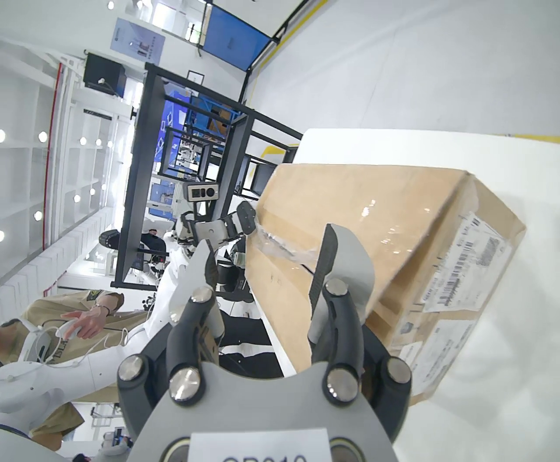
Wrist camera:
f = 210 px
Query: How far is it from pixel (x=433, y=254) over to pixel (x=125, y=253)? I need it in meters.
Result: Approximately 0.878 m
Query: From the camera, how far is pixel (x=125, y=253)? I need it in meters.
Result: Approximately 0.744 m
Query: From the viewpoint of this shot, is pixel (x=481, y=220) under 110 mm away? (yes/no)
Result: No
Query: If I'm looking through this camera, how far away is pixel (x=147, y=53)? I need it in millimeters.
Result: Approximately 2937 mm
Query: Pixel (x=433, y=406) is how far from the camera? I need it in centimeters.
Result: Approximately 24.0 cm
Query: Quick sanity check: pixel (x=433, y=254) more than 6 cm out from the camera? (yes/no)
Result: Yes
